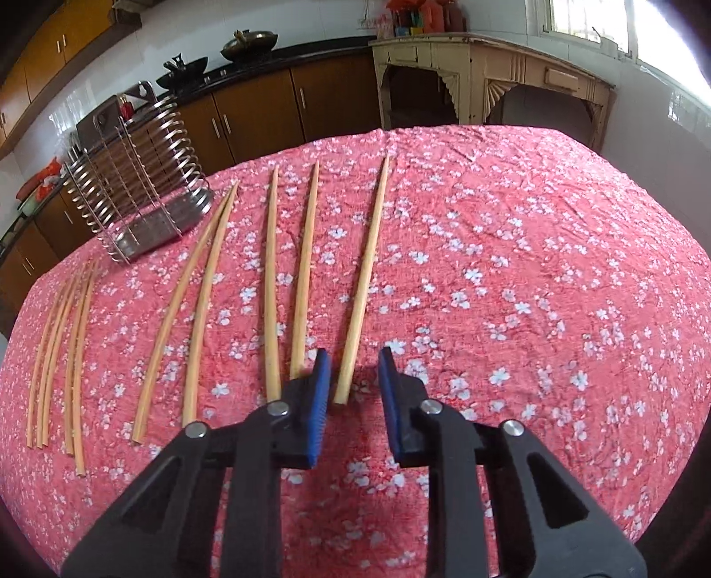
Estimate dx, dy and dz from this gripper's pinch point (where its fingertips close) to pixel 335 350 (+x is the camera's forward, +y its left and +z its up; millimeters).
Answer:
(5, 11, 7)

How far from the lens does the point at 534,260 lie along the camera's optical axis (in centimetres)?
15.7

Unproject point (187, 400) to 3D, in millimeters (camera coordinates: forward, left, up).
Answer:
(117, 89, -59)

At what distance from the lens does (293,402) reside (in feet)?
0.267

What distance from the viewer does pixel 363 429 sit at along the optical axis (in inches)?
4.21

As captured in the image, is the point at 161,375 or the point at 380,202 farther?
the point at 380,202

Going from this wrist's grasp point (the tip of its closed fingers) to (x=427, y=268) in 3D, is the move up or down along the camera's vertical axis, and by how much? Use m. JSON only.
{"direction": "up", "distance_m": 0.050}

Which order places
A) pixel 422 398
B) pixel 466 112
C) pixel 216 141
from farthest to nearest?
pixel 216 141, pixel 466 112, pixel 422 398

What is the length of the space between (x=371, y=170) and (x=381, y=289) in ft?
0.514

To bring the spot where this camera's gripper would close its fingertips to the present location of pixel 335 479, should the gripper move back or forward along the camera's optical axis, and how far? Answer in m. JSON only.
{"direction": "back", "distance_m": 0.036}

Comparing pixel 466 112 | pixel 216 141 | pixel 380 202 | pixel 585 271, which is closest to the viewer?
pixel 585 271

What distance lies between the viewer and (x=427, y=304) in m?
0.145

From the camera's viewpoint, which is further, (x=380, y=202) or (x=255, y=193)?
(x=255, y=193)

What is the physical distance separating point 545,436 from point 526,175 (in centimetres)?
26.4

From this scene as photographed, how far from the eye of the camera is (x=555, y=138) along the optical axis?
341mm

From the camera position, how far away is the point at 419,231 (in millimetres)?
185

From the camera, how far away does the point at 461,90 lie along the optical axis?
0.516m

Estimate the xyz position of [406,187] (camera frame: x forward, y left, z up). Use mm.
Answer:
(230, -46, 92)

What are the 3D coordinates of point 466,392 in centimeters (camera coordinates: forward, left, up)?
(11.1, -5.1, -4.7)

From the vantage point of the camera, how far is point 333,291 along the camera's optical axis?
15.9 centimetres

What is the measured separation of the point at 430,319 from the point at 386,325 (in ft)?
0.076

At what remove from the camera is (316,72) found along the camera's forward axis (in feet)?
3.093

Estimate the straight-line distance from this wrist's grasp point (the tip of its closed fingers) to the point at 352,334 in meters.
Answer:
0.016

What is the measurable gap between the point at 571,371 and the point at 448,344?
2.88 inches

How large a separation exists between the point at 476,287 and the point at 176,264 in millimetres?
231

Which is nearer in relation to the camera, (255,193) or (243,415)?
(243,415)

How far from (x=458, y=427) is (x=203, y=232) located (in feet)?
0.776
